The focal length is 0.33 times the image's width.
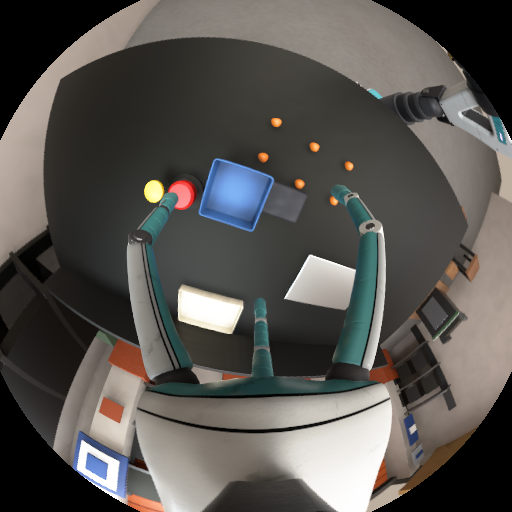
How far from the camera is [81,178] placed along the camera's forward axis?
308 mm

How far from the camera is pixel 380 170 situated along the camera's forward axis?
333 millimetres

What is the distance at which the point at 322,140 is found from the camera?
310 millimetres

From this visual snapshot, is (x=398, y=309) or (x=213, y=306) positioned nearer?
(x=213, y=306)

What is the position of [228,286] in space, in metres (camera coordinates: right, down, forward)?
(-0.088, 0.097, 0.529)

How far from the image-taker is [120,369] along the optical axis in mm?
1222

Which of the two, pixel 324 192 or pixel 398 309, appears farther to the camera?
pixel 398 309

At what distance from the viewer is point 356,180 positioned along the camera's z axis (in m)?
0.356

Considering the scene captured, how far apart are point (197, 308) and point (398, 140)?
2.859 ft

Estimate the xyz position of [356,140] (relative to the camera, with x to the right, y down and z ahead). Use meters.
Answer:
(0.251, -0.288, 0.300)

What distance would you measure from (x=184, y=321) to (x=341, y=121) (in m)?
0.820

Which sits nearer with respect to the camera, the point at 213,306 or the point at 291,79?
the point at 291,79

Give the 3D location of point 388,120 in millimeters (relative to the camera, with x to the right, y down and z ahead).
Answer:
(363, -372, 251)

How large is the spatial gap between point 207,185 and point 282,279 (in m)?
0.349

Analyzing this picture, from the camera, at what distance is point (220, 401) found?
0.021m

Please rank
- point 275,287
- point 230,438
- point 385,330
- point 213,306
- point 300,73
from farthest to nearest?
point 385,330 > point 213,306 > point 275,287 > point 300,73 > point 230,438

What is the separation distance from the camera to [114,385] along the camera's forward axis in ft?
3.344

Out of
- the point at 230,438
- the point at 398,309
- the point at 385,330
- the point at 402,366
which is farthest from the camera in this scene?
the point at 402,366

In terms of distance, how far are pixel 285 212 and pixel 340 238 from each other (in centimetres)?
19.4

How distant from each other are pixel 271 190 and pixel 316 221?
15.2 centimetres

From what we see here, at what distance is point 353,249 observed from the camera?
0.462 m

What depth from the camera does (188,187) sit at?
1.084 ft

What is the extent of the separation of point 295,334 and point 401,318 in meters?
0.707
